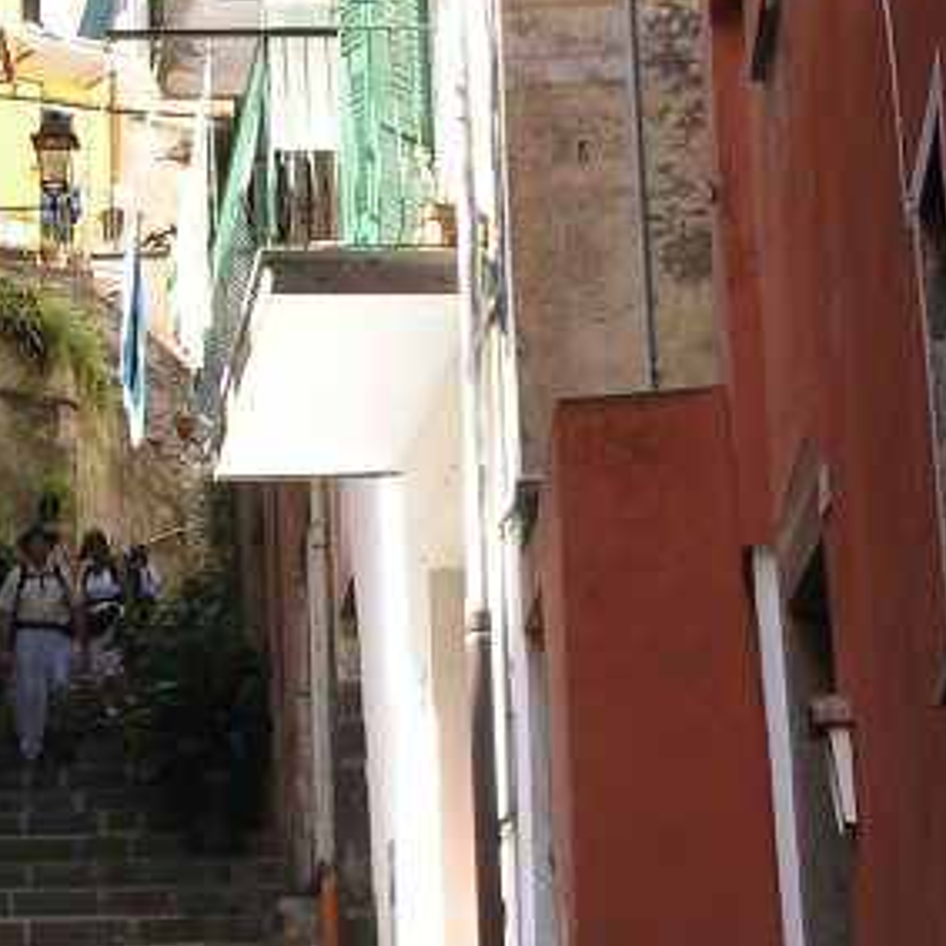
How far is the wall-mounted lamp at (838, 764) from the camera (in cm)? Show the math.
Endpoints: (829, 692), (840, 834)
Actual size ≈ 33.0 cm
Size in pixels = √((840 − 829)² + (834 − 692)²) = 142 px
Focal length ≈ 3160 px
Depth = focal length × actual size / size in pixels = 3160 × 33.0 / 142 = 734.4 cm
